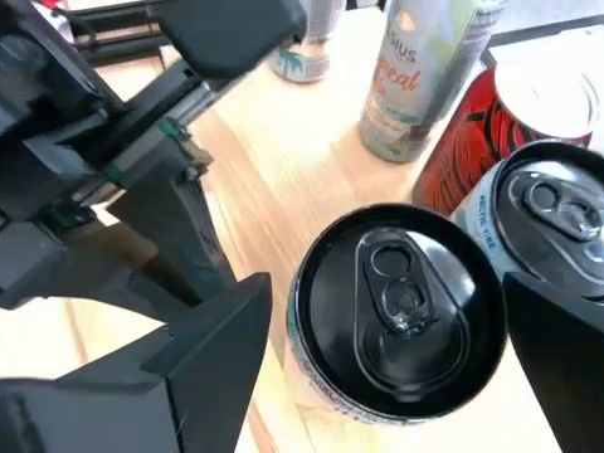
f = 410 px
Prompt: As a diptych made by cutting this image in two, which panel omits the red can at <530, 108>, left or right?
Response: left

Prompt: If the black-topped can at <398, 308> were turned to face the red can at <530, 108>, would it be facing to the right or left in the photo?
Response: right

Prompt: Cutting the print down the middle and keeping only the left piece, would you still have most of the black-topped can at <398, 308>?
Response: no

Prompt: If this image loads line by line from the bottom up, which of the black-topped can at <398, 308> or the red can at <530, 108> appears on screen first?
Response: the black-topped can

